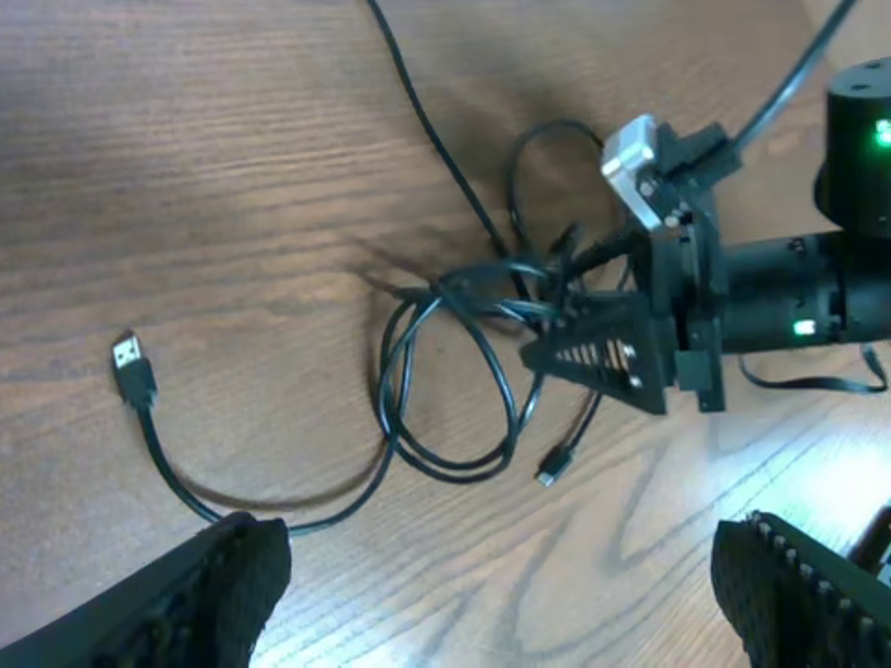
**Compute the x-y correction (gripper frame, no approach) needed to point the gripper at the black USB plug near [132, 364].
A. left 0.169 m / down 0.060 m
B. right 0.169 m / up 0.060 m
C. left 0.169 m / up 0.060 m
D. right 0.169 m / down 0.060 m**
A. left 0.169 m / down 0.060 m

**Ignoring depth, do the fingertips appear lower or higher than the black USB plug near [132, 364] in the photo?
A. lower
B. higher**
A. lower

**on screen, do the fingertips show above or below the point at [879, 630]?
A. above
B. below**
A. above

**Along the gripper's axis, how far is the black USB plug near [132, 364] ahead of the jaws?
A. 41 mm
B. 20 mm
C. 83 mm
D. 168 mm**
D. 168 mm

